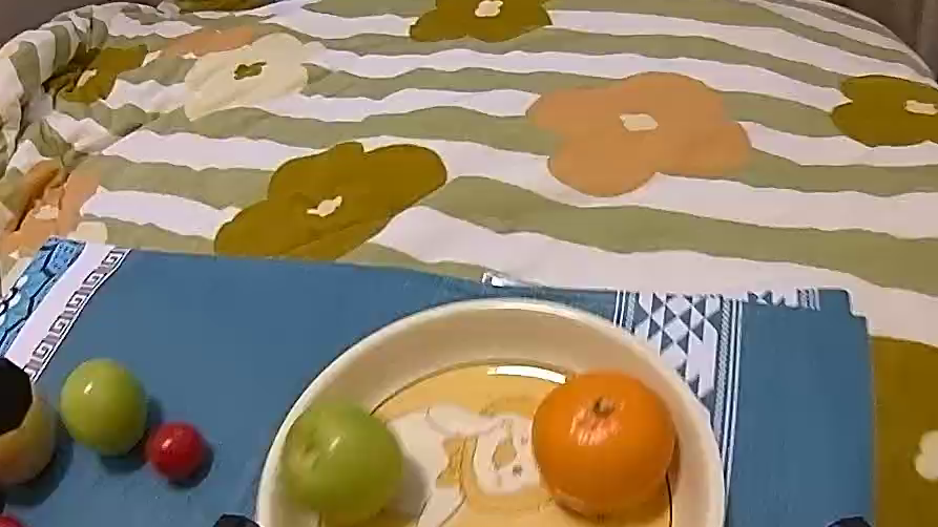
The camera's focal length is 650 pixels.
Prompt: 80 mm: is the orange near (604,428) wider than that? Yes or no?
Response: No

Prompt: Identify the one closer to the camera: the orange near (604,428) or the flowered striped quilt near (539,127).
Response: orange

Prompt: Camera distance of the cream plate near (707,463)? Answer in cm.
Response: 25.6

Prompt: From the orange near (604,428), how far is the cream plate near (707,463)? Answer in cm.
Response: 4.7

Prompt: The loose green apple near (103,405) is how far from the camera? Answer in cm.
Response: 29.1

